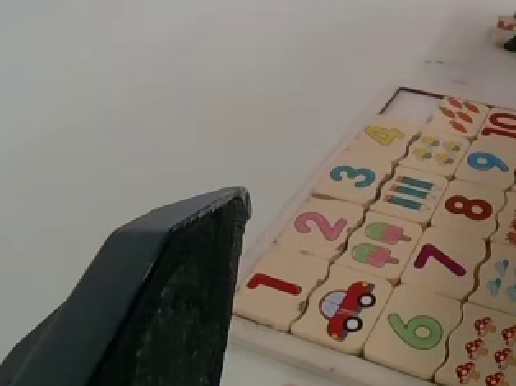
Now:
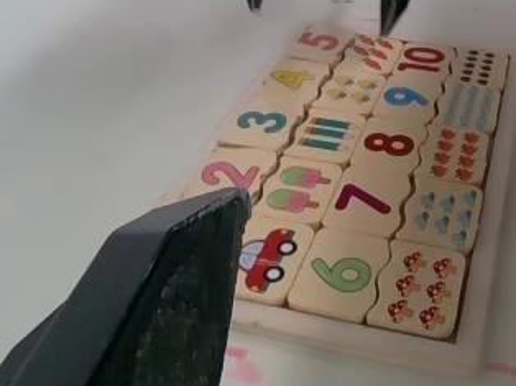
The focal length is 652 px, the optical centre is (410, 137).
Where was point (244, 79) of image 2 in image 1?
[338, 133]
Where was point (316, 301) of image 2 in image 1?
[389, 354]
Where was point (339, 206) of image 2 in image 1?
[417, 264]
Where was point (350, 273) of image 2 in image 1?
[423, 331]
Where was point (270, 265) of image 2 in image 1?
[350, 315]
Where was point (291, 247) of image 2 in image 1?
[370, 300]
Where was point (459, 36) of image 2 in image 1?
out of view
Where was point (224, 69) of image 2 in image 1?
[320, 122]
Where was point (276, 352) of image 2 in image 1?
out of view
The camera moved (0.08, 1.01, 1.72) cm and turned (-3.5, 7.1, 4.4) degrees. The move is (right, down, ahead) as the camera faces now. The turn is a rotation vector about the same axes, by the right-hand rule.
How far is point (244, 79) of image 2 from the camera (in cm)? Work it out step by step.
Same point in image 1: (338, 133)
Lens distortion: small
Without the rotation = (338, 133) rotated by (3.5, -7.1, -4.4) degrees = (253, 101)
Shift in y = 101 − 79 = 22 px
Pixels from centre = 101 − 137 = -36 px
Depth = (focal length × move down − pixels from centre × move ahead) ÷ shift = (652 × 1.01 − (-36) × 1.72) ÷ 22 = (658.52 − (-61.92)) ÷ 22 = 720.44 ÷ 22 = 32.7 cm
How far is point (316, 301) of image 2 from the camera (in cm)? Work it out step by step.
Same point in image 1: (389, 354)
Lens distortion: small
Without the rotation = (389, 354) rotated by (3.5, -7.1, -4.4) degrees = (324, 317)
Shift in y = 317 − 301 = 16 px
Pixels from centre = 317 − 137 = 180 px
Depth = (focal length × move down − pixels from centre × move ahead) ÷ shift = (652 × 1.01 − 180 × 1.72) ÷ 16 = (658.52 − 309.6) ÷ 16 = 348.92 ÷ 16 = 21.8 cm
